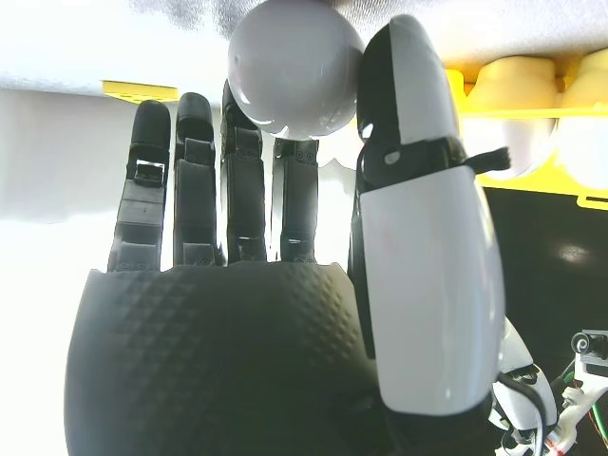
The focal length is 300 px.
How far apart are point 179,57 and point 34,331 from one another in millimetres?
326

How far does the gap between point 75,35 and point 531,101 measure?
0.755 ft

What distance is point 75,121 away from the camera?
287 millimetres

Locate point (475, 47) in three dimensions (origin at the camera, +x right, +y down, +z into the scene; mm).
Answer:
(83, -94, 144)

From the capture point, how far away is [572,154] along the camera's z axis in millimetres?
140

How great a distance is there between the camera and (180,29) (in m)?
0.139

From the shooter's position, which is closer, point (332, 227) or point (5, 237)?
point (5, 237)

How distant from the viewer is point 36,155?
27.6 centimetres

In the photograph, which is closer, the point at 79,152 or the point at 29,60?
the point at 29,60

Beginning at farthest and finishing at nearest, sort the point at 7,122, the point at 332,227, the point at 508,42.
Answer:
the point at 332,227
the point at 7,122
the point at 508,42

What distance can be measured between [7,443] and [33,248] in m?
0.228

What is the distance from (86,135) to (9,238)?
12.5 cm

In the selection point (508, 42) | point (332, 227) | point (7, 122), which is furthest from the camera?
point (332, 227)

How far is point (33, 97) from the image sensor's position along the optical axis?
266 millimetres

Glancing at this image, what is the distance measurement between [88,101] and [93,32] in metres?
0.186

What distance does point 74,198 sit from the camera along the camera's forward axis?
301mm

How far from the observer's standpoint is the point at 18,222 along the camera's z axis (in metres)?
0.279

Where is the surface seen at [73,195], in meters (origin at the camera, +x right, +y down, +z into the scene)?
(-0.240, -0.043, 0.300)

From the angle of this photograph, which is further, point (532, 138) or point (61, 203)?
point (61, 203)

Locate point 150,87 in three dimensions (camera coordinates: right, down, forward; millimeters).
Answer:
(-127, -121, 239)

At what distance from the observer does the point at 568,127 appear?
138 mm

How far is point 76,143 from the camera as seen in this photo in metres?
0.291

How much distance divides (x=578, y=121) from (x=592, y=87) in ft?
0.047
